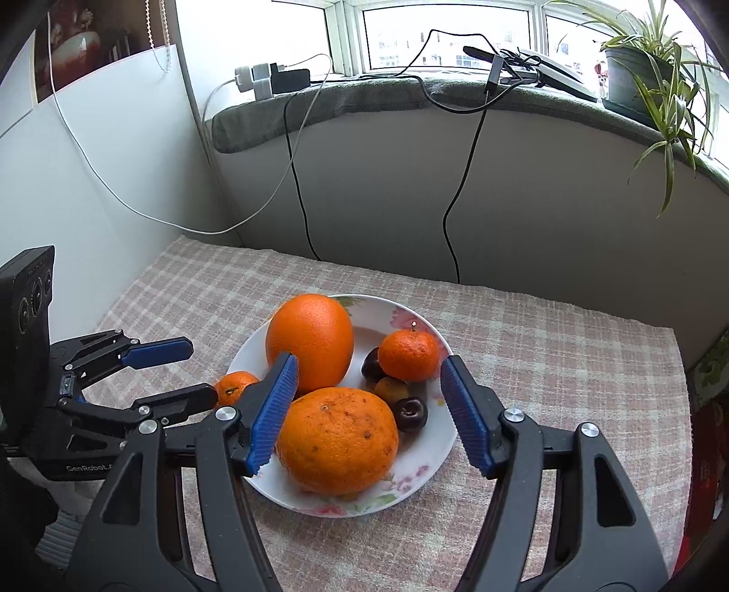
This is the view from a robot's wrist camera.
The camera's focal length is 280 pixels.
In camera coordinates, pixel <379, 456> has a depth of 13 centimetres.
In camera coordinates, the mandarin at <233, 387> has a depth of 17 centimetres.
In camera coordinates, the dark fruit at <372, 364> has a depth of 20 centimetres.
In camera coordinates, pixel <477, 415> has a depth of 8 centimetres.
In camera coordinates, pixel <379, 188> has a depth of 37 centimetres.
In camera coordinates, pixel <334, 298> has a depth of 25 centimetres.
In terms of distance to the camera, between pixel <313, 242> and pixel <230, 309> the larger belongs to pixel <313, 242>.
